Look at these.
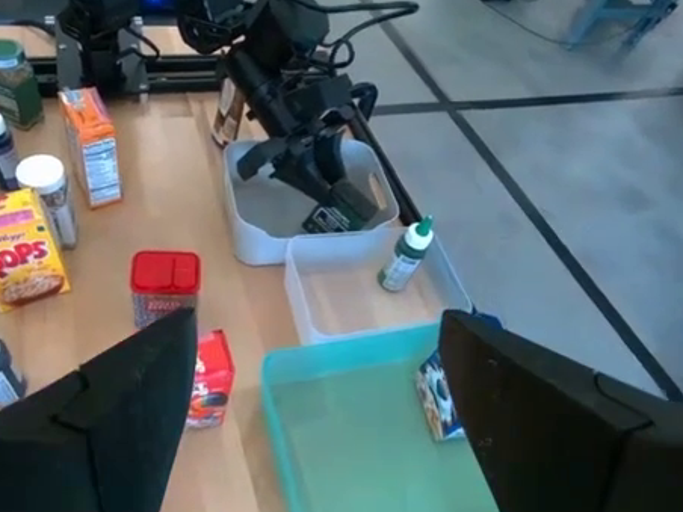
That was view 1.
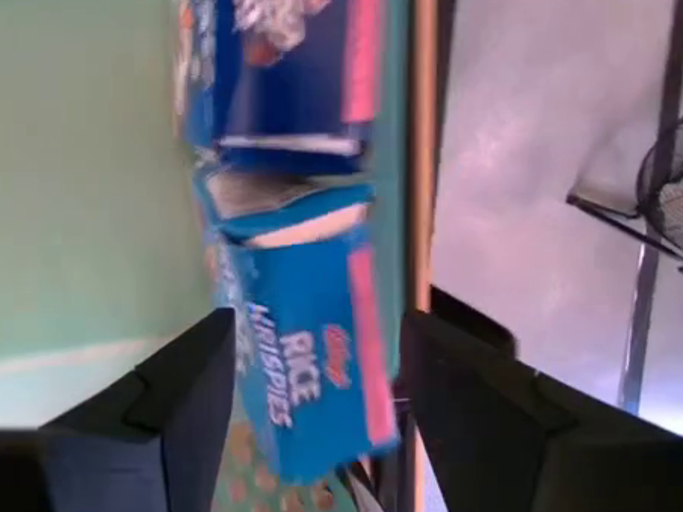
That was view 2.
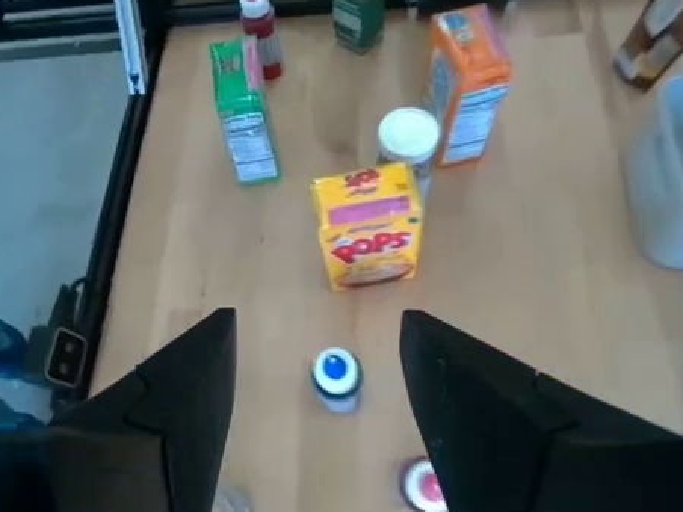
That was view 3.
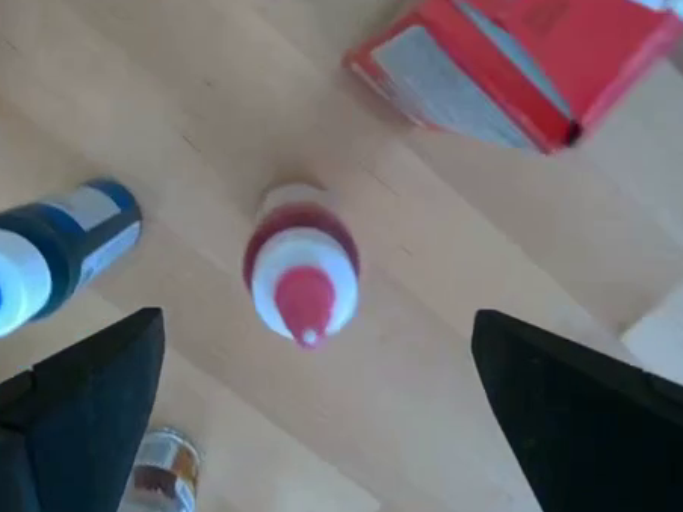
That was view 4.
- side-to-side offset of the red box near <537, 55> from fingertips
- right 34 millimetres
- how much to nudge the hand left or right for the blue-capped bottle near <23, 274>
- left 78 millimetres
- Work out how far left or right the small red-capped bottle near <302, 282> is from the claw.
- left 4 millimetres
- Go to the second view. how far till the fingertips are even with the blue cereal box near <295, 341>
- approximately 11 millimetres
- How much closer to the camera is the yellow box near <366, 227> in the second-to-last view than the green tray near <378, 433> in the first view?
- 154 millimetres
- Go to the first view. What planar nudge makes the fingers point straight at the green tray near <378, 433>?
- right 91 millimetres, down 294 millimetres
